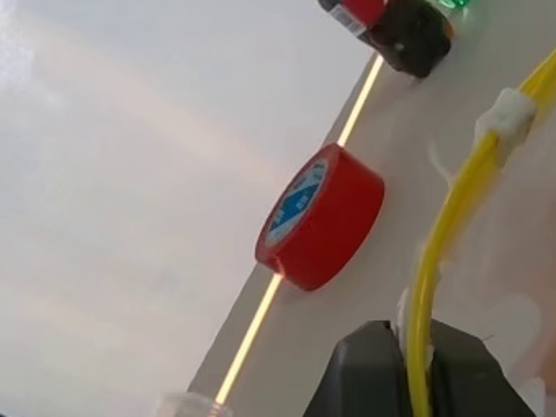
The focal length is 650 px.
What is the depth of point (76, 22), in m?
0.754
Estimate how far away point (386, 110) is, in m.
0.587
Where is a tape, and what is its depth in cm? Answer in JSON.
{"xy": [321, 216], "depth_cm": 45.5}
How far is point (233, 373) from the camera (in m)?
0.531
